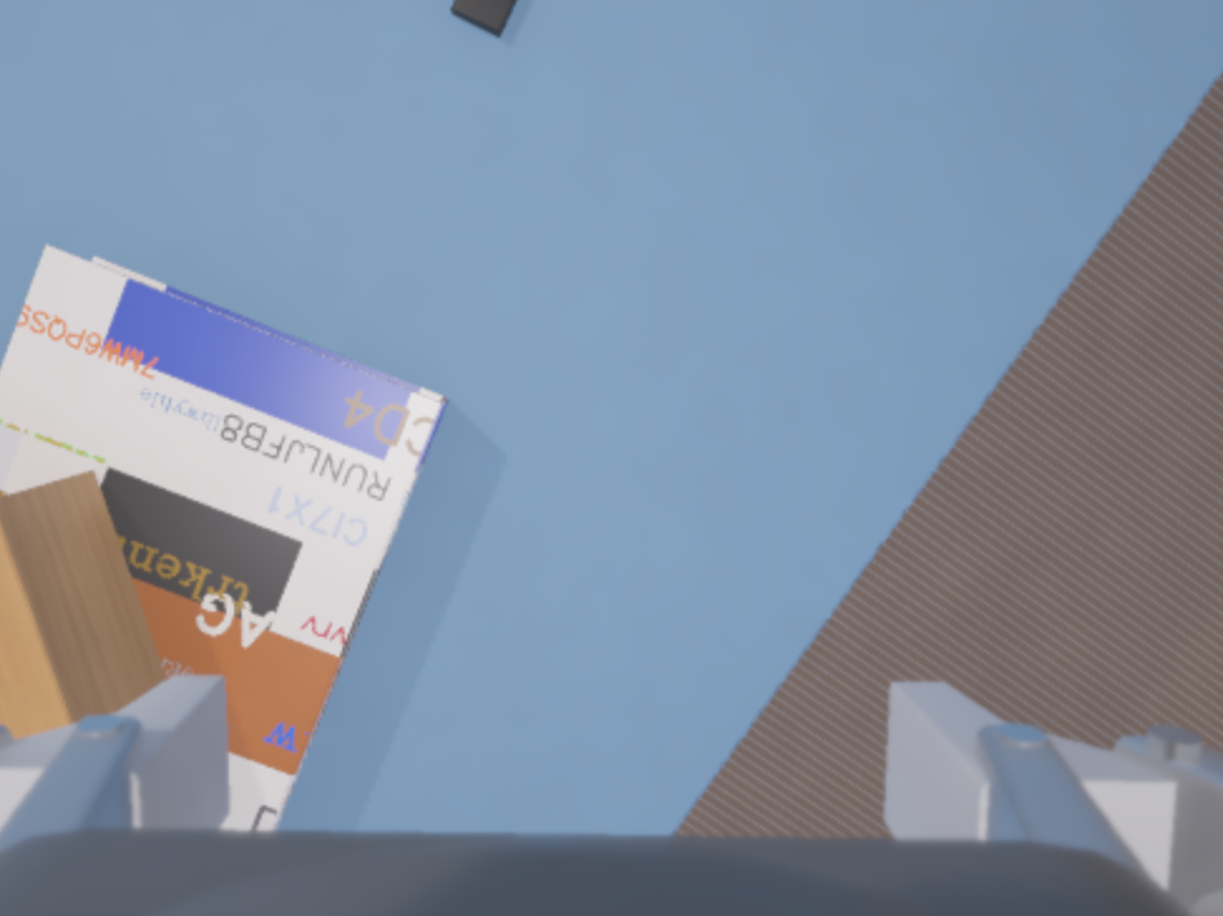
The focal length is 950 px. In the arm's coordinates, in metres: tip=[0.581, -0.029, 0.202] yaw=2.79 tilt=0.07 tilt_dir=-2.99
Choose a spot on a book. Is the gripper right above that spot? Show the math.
Book: pixel (212, 489)
Spot straight below the gripper: (518, 500)
Offset right in the image ≈ -0.092 m
Offset up in the image ≈ 0.009 m
Image right, in the arm's axes = (cos(yaw), sin(yaw)) = (cos(2.79), sin(2.79)) = (-0.939, 0.344)
Image up, in the arm's axes = (-sin(yaw), cos(yaw)) = (-0.344, -0.939)
Move = offset right × image right + offset up × image up = -0.092 × (-0.939, 0.344) + 0.009 × (-0.344, -0.939) = (0.083, -0.040) m
Target = tip + move = (0.581, -0.029) + (0.083, -0.040) = (0.664, -0.069) m
Distance to move = √(0.083² + (-0.040)²) = 0.092 m
Lined up (within 0.02 m)? 0.092 ≥ 0.02, so no
